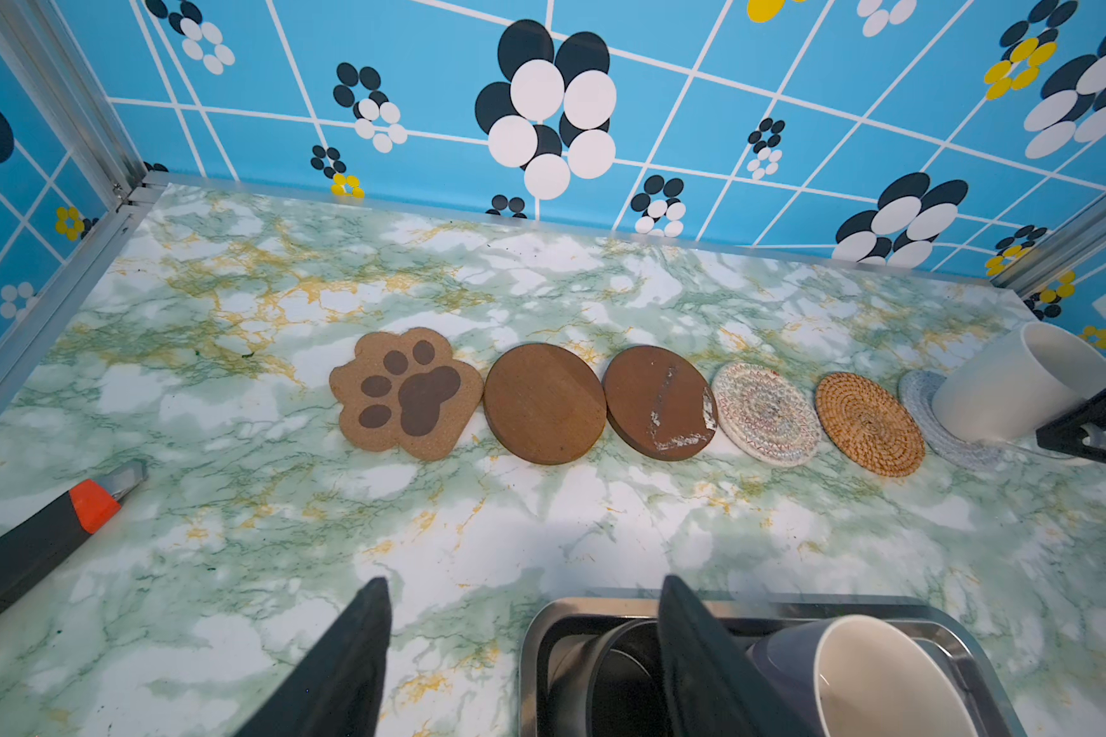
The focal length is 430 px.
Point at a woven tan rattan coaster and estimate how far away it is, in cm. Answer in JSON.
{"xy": [871, 426], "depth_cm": 42.5}
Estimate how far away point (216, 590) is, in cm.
27.1
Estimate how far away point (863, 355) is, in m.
0.487
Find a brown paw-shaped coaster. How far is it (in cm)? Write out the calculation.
Location: (409, 395)
Opposite edges: (369, 450), (436, 332)
Size in pixels = √((436 - 369)² + (450 - 332)²) = 136 px
Actual size ≈ 11.6 cm
Distance from the camera = focal length × actual size / size in pixels = 430 × 11.6 / 136 = 36.7 cm
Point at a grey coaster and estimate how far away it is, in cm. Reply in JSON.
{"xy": [972, 456], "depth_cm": 41.8}
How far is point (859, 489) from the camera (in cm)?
38.9
